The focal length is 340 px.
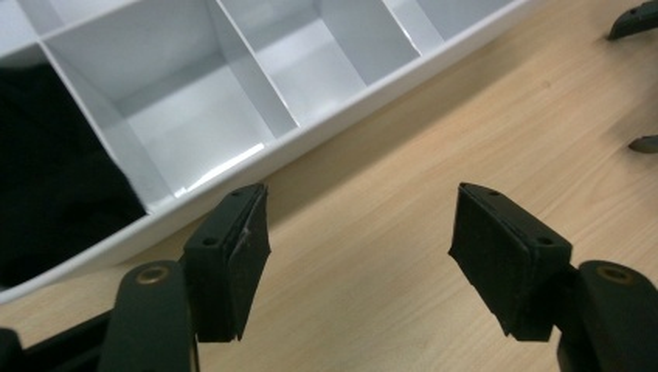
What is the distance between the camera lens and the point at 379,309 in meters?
0.182

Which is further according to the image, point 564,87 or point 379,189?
point 564,87

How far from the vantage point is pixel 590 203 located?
8.63 inches

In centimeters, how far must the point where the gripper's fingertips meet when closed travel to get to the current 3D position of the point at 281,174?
7.9

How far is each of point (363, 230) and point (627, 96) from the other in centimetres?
21.8

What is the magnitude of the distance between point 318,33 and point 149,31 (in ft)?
0.300

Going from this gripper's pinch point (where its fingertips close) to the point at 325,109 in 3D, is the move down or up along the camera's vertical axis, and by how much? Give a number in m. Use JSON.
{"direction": "up", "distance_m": 0.051}

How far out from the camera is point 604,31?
0.241 m

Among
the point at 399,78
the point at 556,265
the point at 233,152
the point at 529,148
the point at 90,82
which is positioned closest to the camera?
the point at 556,265

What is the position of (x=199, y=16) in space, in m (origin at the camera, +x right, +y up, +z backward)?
(-0.058, 0.076, -0.149)

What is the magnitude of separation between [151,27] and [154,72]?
0.031 metres

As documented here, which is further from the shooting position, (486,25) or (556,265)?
(486,25)

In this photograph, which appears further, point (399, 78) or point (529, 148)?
point (529, 148)

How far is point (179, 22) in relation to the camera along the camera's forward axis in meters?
0.146

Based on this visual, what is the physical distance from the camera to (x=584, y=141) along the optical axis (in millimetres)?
225

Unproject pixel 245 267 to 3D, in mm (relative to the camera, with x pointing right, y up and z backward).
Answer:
(-20, -19, -80)

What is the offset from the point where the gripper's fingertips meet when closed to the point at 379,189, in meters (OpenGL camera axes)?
(0.019, 0.005, -0.078)

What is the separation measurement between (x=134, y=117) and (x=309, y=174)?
0.308ft

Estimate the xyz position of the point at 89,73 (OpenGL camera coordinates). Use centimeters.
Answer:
(-10.1, 4.8, -14.1)

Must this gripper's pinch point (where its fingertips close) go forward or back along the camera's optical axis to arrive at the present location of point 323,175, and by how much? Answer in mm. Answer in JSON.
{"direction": "forward", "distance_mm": 73}

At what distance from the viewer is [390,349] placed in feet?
0.592

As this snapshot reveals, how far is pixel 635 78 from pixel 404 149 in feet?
0.623

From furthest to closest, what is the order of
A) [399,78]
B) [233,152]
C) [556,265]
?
[233,152] → [399,78] → [556,265]

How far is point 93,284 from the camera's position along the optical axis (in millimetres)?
157

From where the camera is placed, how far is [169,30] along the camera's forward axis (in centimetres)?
14.7

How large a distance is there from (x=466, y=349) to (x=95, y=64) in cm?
23.1

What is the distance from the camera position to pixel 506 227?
0.076 meters
